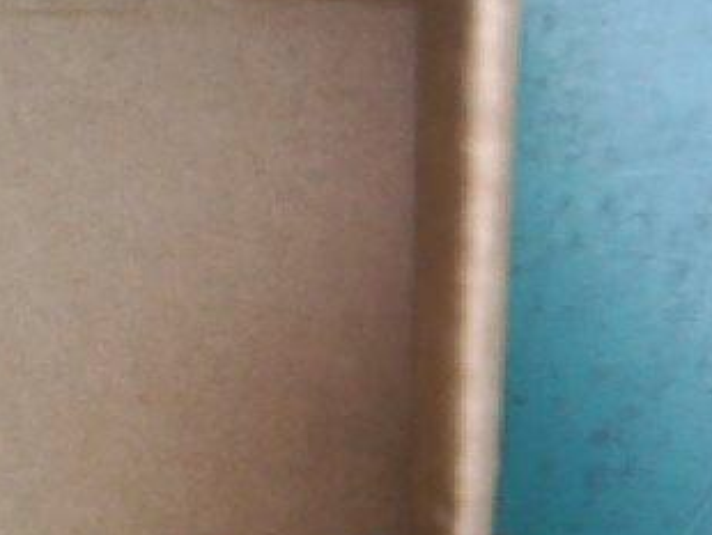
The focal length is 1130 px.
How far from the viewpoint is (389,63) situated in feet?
0.57

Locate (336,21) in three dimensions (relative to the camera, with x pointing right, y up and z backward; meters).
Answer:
(-0.003, 0.037, -0.176)

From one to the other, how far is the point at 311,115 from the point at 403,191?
0.060 feet

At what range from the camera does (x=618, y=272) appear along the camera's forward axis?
0.18m

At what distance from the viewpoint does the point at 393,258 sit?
17.8 centimetres

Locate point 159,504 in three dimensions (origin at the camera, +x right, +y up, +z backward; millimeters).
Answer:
(-32, -39, -185)

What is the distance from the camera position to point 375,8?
0.572ft

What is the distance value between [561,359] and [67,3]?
0.10m

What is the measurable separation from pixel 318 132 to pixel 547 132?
1.46 inches

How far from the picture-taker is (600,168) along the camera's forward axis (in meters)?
0.18

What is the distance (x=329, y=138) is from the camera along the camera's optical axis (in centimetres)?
17.7

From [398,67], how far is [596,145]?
3.4cm

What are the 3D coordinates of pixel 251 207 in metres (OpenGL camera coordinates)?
(-0.016, 0.009, -0.180)

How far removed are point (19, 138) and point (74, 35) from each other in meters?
0.02

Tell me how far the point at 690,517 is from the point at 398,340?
0.06 metres

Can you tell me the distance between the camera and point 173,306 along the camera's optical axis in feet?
0.60

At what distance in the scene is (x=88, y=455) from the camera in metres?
0.19

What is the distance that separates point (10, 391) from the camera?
187 mm
